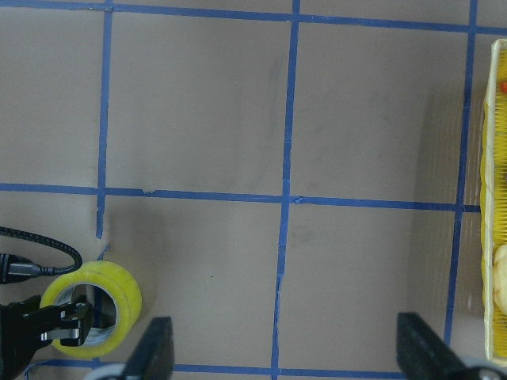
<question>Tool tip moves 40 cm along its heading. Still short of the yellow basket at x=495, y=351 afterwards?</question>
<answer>No</answer>
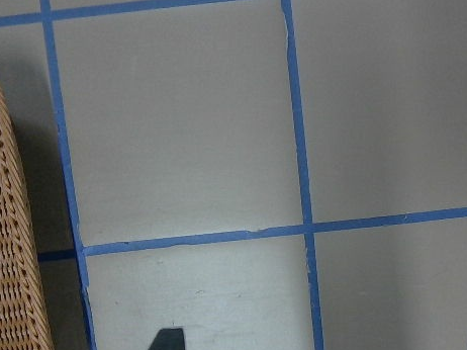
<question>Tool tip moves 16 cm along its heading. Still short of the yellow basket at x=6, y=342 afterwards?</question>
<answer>Yes</answer>
